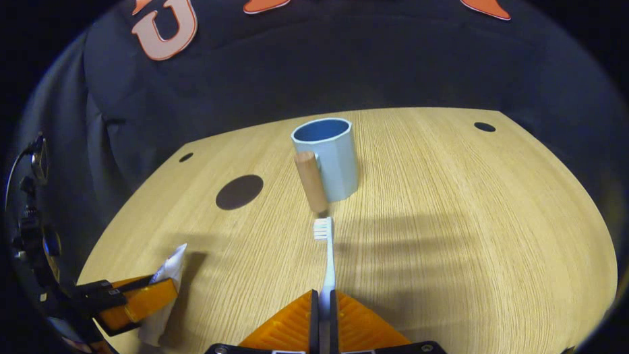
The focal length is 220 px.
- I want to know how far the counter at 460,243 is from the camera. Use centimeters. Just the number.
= 19.4
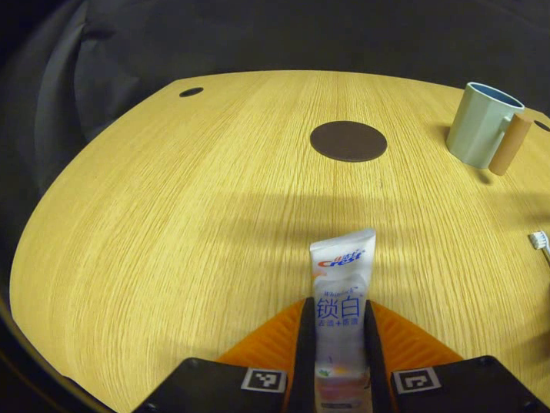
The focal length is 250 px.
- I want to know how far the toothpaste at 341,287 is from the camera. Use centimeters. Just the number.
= 11.7
